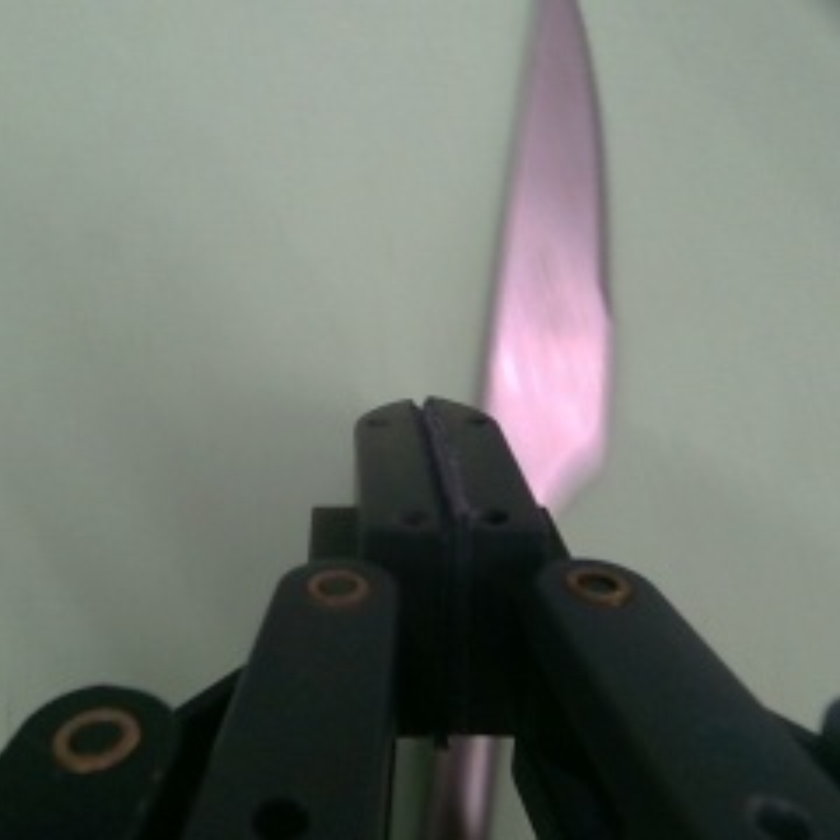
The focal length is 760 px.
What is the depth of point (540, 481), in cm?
13.2
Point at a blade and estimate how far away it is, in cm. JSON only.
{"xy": [551, 295], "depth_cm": 13.6}
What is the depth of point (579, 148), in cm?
13.9
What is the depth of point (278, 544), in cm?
13.9
